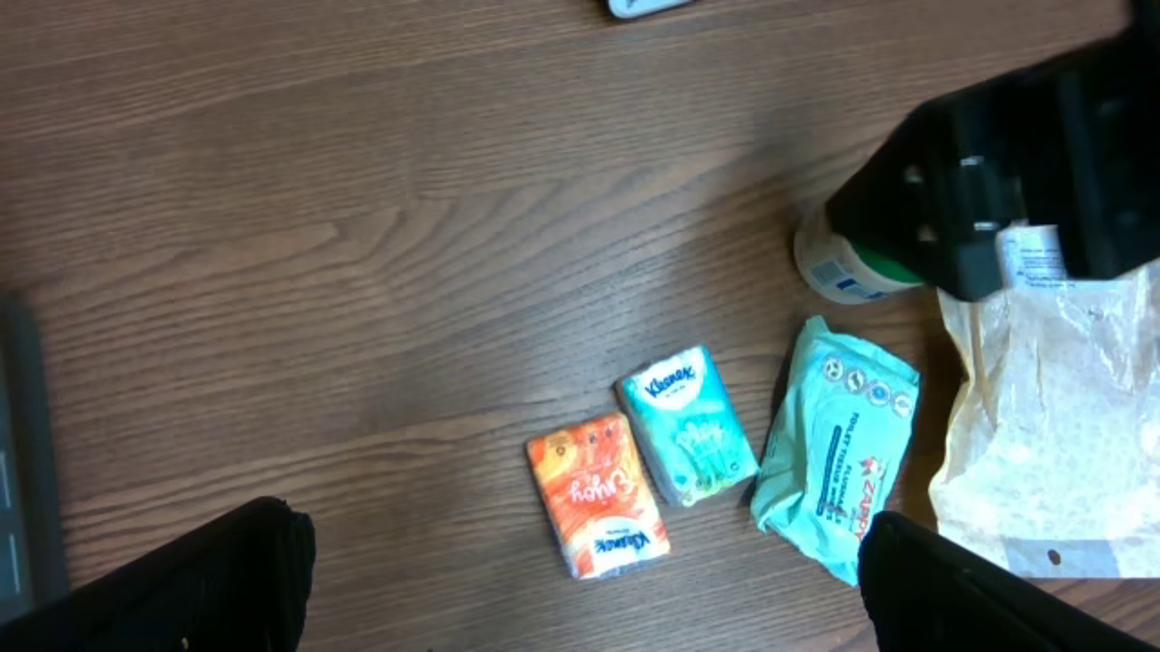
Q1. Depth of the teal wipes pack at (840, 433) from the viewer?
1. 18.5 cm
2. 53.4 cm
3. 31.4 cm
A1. 3

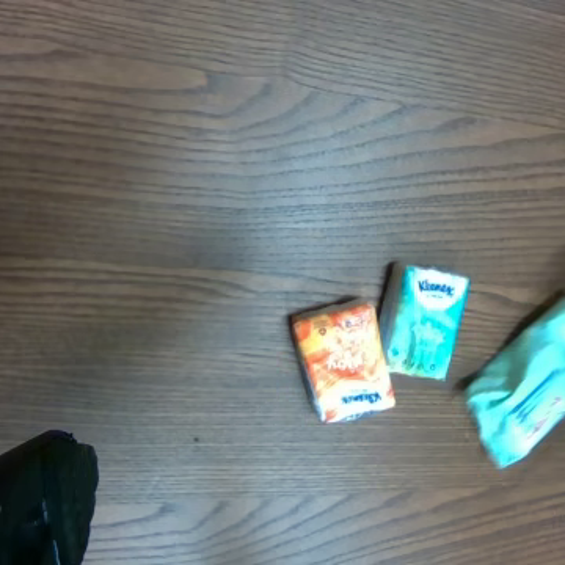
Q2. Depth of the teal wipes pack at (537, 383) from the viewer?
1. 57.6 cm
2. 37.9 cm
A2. 2

